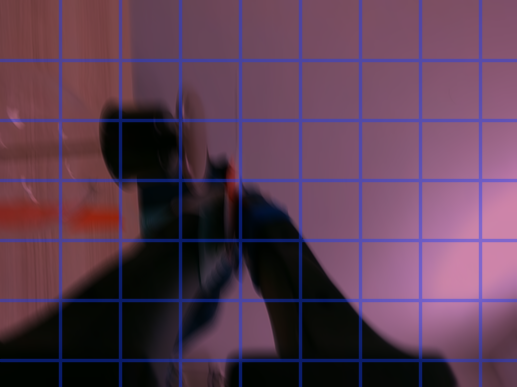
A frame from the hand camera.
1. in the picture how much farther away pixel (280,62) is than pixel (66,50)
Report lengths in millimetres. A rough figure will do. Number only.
528
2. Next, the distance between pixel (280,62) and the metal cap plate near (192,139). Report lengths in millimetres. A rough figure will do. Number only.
771
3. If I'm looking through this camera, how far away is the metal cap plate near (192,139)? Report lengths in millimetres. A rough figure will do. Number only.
139
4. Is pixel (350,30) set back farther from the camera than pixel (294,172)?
no
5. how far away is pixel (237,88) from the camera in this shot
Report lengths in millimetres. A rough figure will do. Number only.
873
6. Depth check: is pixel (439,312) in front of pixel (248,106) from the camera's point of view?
no
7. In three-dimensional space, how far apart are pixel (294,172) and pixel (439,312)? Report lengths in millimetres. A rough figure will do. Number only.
1278
